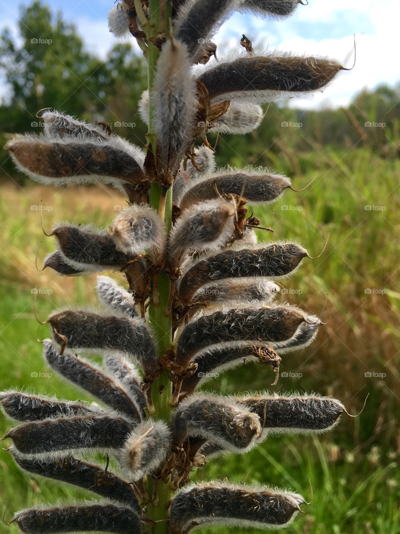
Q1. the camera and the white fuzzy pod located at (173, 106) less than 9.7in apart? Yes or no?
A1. Yes

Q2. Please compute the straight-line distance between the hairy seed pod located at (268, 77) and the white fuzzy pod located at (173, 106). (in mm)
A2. roughly 34mm

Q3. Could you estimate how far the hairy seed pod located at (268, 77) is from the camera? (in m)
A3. I'd say 0.201m.

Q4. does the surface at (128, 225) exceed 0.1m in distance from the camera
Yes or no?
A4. Yes

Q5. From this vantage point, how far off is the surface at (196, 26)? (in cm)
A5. About 19.0cm.

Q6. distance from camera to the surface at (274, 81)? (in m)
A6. It's about 0.201m away.

